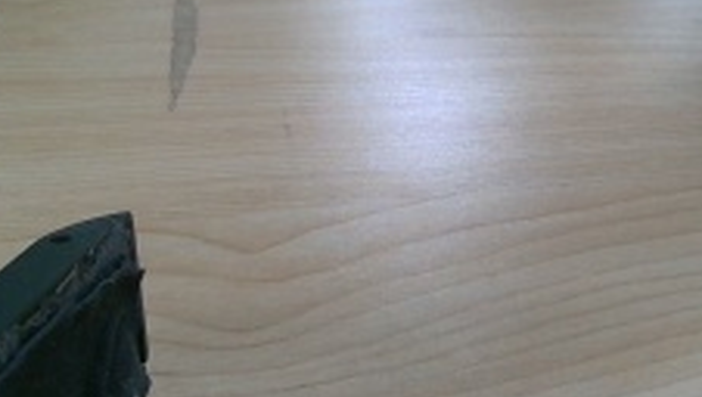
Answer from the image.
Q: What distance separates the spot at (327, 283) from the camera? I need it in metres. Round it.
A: 0.16 metres
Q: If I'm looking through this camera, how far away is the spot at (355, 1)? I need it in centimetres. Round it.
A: 28 centimetres
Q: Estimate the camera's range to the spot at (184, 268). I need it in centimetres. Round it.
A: 17 centimetres
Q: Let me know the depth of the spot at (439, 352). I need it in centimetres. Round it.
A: 15 centimetres
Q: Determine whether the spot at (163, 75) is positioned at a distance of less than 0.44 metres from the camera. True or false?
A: true
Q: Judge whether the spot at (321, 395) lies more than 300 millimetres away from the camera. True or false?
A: false
